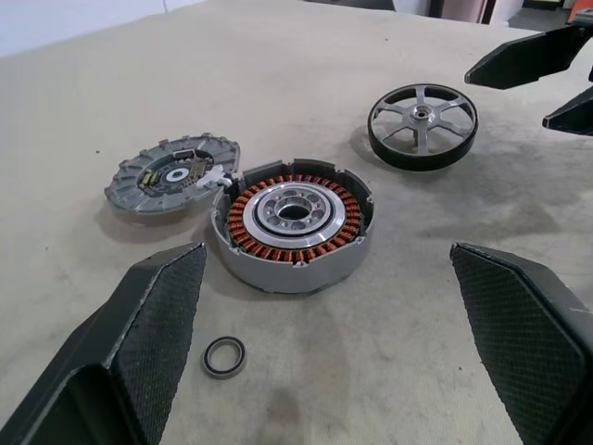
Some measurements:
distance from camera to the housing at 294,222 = 20.1 centimetres.
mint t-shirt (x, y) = Not in view.
